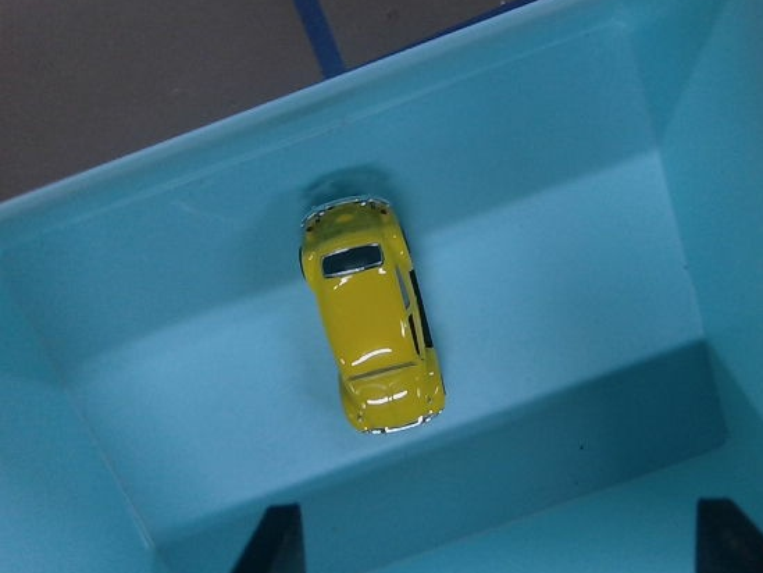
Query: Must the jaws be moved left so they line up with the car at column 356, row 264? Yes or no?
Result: yes
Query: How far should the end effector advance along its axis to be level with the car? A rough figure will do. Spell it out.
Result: eleven centimetres
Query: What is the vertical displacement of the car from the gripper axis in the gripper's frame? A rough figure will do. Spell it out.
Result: up: five centimetres
